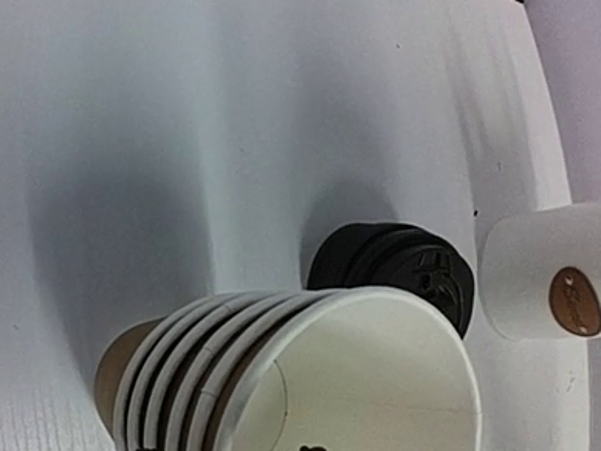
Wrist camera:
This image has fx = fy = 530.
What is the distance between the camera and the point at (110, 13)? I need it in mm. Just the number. 261
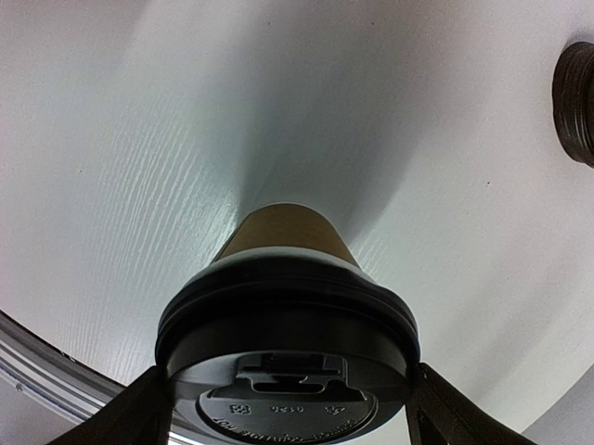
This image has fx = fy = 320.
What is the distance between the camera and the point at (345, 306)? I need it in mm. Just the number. 80
